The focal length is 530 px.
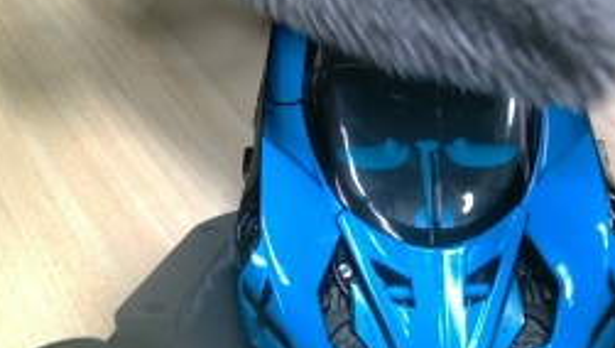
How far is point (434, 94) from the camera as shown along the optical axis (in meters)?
0.08

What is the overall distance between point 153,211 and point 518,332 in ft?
0.28

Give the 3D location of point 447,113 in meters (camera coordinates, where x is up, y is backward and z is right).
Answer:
(0.009, -0.083, 0.022)

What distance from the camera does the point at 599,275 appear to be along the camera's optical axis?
2.74 inches

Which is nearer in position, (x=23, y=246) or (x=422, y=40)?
(x=422, y=40)

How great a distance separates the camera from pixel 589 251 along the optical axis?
7.1cm

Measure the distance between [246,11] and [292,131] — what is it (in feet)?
0.27

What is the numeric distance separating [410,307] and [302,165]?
0.03 m

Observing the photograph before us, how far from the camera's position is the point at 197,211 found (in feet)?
0.41

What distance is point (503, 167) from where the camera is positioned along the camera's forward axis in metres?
0.08

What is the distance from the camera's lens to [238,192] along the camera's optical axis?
0.410ft

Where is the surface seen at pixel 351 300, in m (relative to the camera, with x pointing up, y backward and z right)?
(-0.018, -0.075, 0.006)

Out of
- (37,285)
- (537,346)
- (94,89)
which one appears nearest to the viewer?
(537,346)

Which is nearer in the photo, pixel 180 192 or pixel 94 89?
pixel 180 192

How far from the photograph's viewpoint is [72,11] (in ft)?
0.56

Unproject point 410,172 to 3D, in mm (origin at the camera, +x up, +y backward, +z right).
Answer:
(0, -80, 16)

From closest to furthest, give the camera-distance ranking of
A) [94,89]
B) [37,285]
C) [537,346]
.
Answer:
[537,346], [37,285], [94,89]

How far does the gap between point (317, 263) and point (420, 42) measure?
0.112 feet

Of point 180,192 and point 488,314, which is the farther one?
point 180,192

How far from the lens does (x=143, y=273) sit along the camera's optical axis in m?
0.12

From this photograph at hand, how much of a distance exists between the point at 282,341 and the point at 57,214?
0.08m

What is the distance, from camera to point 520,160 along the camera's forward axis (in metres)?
0.08

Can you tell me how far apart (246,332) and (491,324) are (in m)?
0.04
